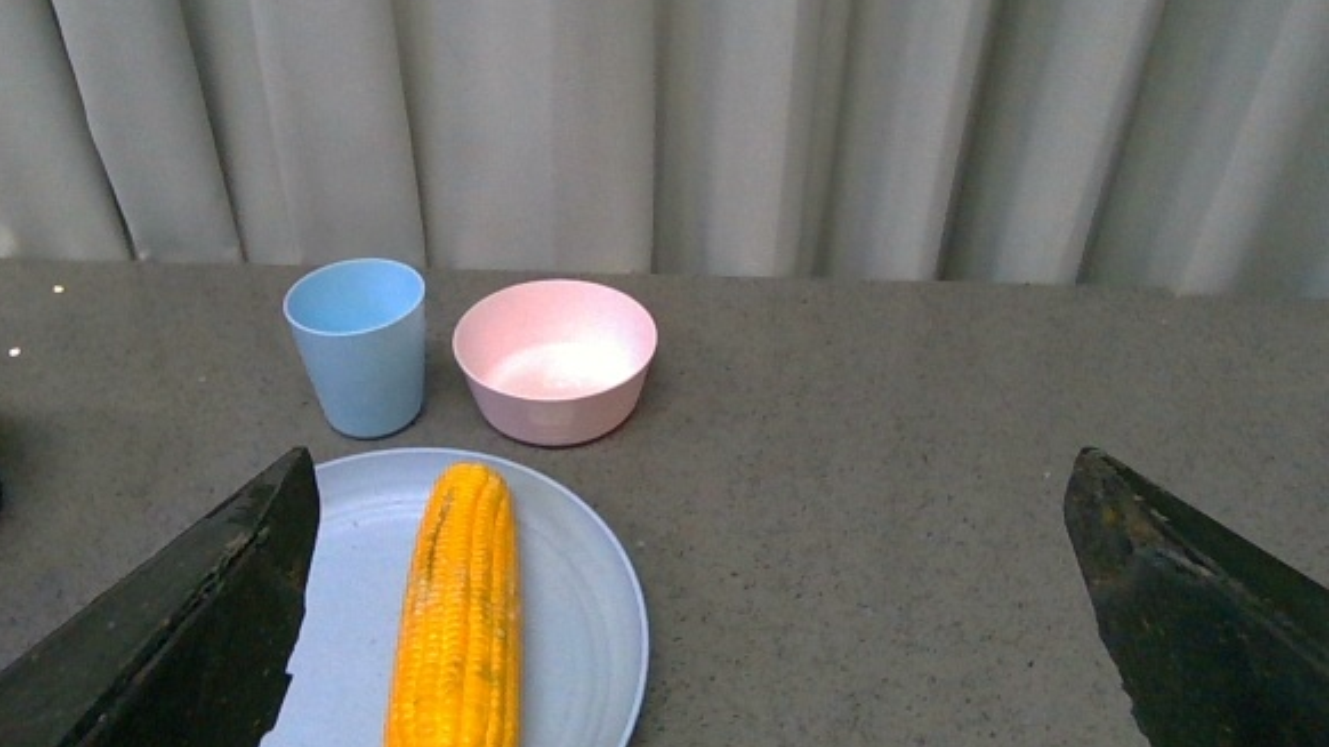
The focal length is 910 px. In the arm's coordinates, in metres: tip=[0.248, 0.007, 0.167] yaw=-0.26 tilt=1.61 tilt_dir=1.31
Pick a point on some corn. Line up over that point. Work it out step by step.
Corn: pixel (457, 649)
Going straight down, the gripper lands: below the picture
Gap right in the picture ≈ -0.068 m
Gap up in the picture ≈ 0.160 m
Picture right, in the arm's axes = (cos(yaw), sin(yaw)) = (cos(-0.26), sin(-0.26)) = (0.966, -0.257)
Picture up, in the arm's axes = (-sin(yaw), cos(yaw)) = (0.257, 0.966)
Move = gap right * picture right + gap up * picture up = -0.068 * (0.966, -0.257) + 0.160 * (0.257, 0.966) = (-0.025, 0.172) m
Target = tip + move = (0.248, 0.007) + (-0.025, 0.172) = (0.223, 0.179) m
Distance to move = sqrt((-0.025)^2 + 0.172^2) = 0.174 m
Lined up before moving (within 0.02 m)? 0.174 >= 0.02, so no
